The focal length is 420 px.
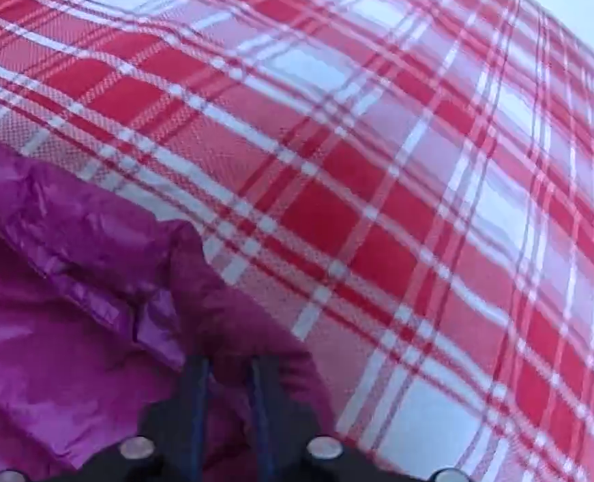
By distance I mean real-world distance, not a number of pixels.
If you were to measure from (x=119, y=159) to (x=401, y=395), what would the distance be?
0.559ft

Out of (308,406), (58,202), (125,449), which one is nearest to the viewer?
(125,449)

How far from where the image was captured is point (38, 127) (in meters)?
0.180

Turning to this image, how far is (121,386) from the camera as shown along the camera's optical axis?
12.7cm

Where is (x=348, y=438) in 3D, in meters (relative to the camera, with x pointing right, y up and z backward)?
(0.024, -0.080, -0.157)

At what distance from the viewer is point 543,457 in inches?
7.11

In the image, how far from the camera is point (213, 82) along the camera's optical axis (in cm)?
23.0

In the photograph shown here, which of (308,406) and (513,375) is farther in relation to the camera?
(513,375)

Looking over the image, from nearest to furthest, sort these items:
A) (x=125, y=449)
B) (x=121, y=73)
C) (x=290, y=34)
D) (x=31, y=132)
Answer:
1. (x=125, y=449)
2. (x=31, y=132)
3. (x=121, y=73)
4. (x=290, y=34)

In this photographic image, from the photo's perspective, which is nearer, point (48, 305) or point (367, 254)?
point (48, 305)

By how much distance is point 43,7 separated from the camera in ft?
0.756

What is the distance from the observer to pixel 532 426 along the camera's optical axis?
18.7 centimetres

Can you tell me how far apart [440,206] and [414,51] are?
0.168m

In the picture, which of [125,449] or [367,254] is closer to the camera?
[125,449]

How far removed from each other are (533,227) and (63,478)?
0.300 m

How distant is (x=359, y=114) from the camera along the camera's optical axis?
25.4 centimetres

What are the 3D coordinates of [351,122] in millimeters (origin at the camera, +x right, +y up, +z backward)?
(35, 72, -247)

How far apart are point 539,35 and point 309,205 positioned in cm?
60.5

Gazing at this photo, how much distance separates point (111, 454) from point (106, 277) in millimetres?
83

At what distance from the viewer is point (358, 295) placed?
0.624ft

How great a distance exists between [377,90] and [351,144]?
6.6 cm

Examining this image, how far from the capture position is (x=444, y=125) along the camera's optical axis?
28.1cm

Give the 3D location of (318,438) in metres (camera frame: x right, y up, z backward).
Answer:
(0.006, -0.040, -0.078)
